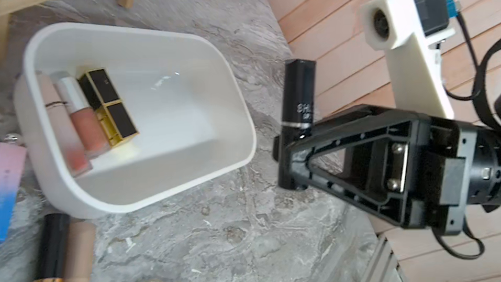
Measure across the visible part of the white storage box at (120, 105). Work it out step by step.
Real size ≈ 23.8 cm
Endpoints: (26, 144), (228, 63)
Size in pixels = √((228 − 26)² + (144 − 63)²) = 218 px
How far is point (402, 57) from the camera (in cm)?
23.2
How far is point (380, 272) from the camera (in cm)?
69.4
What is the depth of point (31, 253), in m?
0.272
